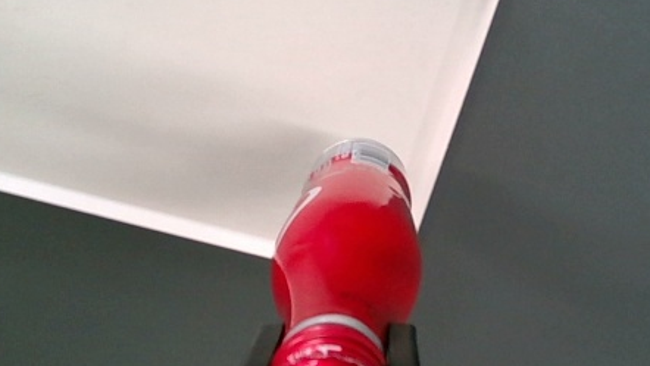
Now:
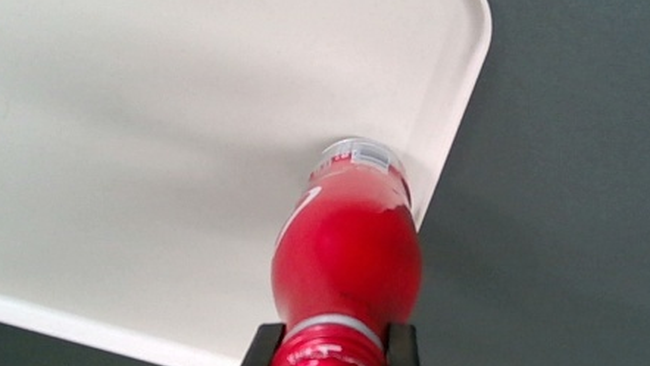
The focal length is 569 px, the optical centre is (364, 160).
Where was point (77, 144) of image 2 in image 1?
[179, 71]
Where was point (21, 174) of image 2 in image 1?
[134, 97]
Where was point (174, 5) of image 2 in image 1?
out of view
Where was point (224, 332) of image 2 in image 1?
hidden
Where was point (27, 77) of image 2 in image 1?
[140, 17]
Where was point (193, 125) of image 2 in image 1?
[272, 52]
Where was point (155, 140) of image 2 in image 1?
[241, 65]
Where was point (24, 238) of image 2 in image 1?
[135, 151]
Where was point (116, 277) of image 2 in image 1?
[209, 181]
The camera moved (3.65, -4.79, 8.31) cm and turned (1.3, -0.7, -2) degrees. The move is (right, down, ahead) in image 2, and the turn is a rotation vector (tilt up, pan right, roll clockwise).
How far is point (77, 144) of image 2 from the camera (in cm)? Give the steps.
Match in image 1: (179, 71)
Lens distortion: small
With the camera's turn undone = (179, 71) rotated by (-1.3, 0.7, 2) degrees = (190, 78)
Shift in x = 190 - 77 = 113 px
Pixels from centre = 190 - 364 = -174 px
Depth = (focal length * move right - pixels from centre * move ahead) / shift = (569 * 3.65 - (-174) * 8.31) / 113 = (2076.85 - (-1445.94)) / 113 = 3522.79 / 113 = 31.2 cm
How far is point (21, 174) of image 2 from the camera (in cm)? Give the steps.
Match in image 1: (134, 97)
Lens distortion: small
With the camera's turn undone = (134, 97) rotated by (-1.3, 0.7, 2) degrees = (145, 103)
Shift in x = 145 - 21 = 124 px
Pixels from centre = 145 - 364 = -219 px
Depth = (focal length * move right - pixels from centre * move ahead) / shift = (569 * 3.65 - (-219) * 8.31) / 124 = (2076.85 - (-1819.89)) / 124 = 3896.74 / 124 = 31.4 cm
